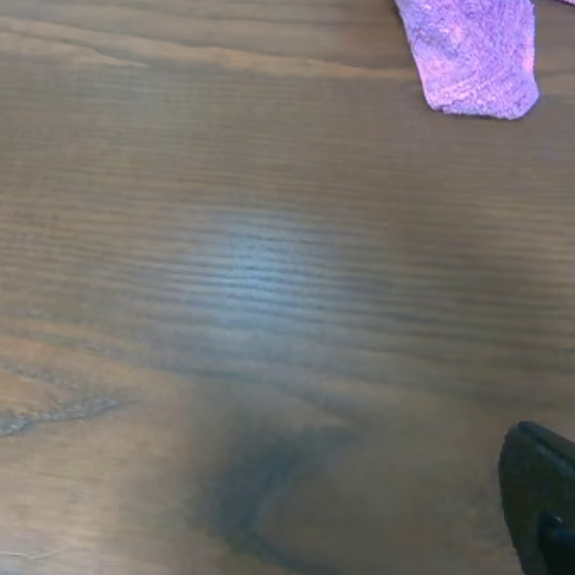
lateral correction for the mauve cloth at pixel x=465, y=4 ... Right by 11.6 cm
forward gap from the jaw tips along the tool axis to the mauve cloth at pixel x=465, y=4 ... 22.1 cm
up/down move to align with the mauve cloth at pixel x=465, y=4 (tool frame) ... Up by 7.9 cm
